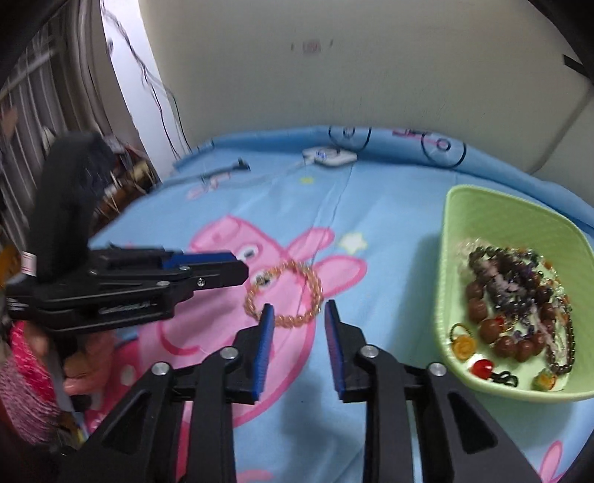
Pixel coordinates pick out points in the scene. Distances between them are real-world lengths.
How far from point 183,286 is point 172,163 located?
0.727 m

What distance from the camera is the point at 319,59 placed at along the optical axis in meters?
0.275

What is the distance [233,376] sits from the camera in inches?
2.68

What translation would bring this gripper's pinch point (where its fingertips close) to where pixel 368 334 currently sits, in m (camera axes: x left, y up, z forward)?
(-0.046, -0.018, 0.013)

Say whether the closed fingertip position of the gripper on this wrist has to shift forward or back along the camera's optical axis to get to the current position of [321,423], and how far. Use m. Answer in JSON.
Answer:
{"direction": "back", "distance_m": 0.023}

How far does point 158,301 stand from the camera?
0.095m

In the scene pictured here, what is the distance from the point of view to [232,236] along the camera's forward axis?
261 mm

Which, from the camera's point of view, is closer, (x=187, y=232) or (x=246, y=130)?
(x=187, y=232)

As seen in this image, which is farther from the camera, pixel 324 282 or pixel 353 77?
pixel 353 77

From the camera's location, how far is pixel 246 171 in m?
0.404

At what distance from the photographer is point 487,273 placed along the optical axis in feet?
0.408

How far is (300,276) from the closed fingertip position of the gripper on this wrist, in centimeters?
6.6

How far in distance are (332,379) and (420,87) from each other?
0.366m

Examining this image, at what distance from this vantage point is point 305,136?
387 mm

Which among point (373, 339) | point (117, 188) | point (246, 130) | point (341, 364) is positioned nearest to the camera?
point (341, 364)

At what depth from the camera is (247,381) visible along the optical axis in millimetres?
66

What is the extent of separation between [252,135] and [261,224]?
0.319 metres

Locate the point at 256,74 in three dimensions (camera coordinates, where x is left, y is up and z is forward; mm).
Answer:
(87, 363, 355)

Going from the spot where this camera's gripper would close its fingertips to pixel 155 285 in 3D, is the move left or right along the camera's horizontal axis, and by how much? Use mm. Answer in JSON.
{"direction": "left", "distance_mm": 74}

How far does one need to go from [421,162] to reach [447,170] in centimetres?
4.0

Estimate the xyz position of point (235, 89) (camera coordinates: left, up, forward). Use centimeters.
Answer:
(14.3, 37.1, 40.6)

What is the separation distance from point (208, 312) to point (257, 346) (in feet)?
0.400

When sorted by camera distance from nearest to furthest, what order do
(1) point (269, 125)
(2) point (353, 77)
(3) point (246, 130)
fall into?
(2) point (353, 77) < (1) point (269, 125) < (3) point (246, 130)

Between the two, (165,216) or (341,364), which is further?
(165,216)

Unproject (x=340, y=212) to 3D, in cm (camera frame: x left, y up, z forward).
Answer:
(-4.7, 4.5, 24.6)

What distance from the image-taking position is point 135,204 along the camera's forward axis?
0.472m

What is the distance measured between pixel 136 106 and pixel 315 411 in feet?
2.771
